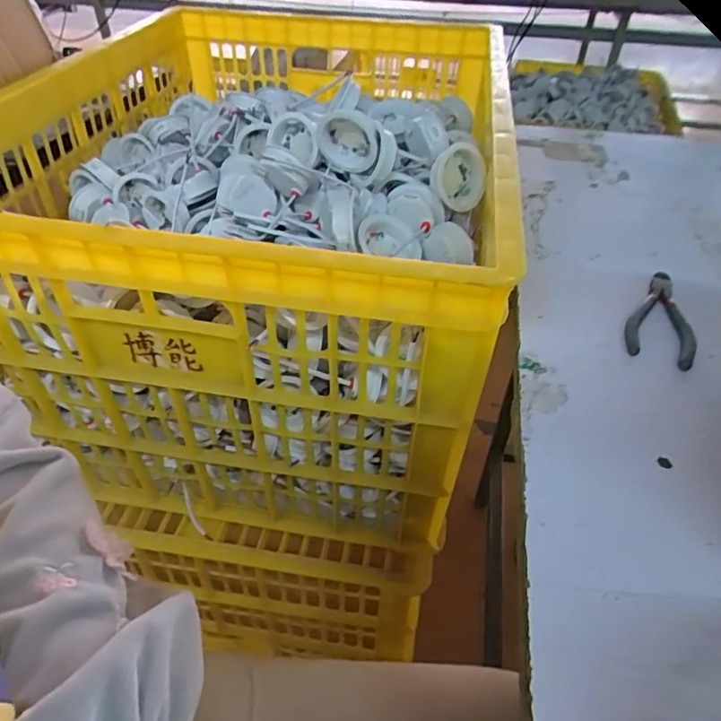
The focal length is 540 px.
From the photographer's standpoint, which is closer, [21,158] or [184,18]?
[21,158]

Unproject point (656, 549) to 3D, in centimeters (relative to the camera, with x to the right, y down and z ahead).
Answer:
(17.0, 10.8, 31.0)

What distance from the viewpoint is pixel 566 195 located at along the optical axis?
639 millimetres

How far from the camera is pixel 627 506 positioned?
1.080ft

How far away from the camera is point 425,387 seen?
50.0 centimetres

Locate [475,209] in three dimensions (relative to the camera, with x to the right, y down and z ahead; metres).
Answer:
(0.134, -0.176, 0.630)

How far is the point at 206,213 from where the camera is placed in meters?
0.67

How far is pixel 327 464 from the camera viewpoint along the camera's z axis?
635mm

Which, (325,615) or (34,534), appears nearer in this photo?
(34,534)

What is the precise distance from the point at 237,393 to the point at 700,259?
0.48 metres

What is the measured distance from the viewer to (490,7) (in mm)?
2400

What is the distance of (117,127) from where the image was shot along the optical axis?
3.113ft

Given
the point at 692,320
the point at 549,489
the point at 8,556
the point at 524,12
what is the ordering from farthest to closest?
the point at 524,12 > the point at 692,320 > the point at 549,489 > the point at 8,556

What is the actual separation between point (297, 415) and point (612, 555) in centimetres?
36.8

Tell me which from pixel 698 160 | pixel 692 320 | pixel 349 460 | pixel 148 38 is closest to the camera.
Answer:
pixel 692 320

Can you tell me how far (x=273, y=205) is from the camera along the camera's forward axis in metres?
0.66

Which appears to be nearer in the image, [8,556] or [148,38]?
[8,556]

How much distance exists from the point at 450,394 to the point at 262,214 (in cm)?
32.2

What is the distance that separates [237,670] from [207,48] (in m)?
1.17

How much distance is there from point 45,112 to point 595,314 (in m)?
0.76

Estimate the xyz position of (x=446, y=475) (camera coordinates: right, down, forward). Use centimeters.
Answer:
(9.1, 12.3, 57.5)

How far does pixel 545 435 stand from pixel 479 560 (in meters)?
0.88

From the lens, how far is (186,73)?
1074mm
